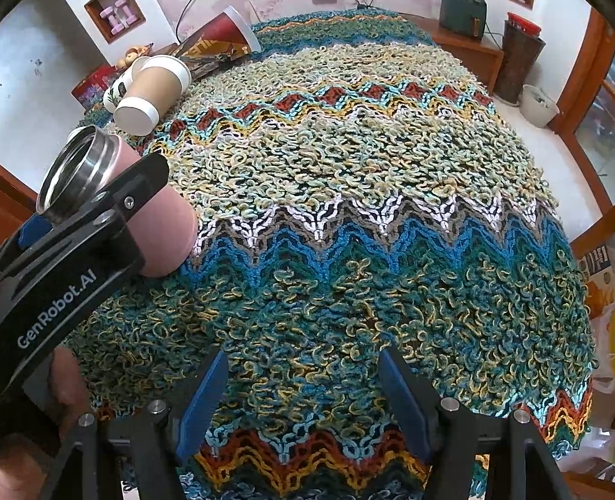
Pixel [307, 273] lies at roughly 152 mm from the camera.
The distance from the camera to pixel [364, 131] exceeds that to pixel [509, 393] by 86 mm.
From the camera, pixel [108, 121] is more distant than pixel [349, 240] by 152 mm.
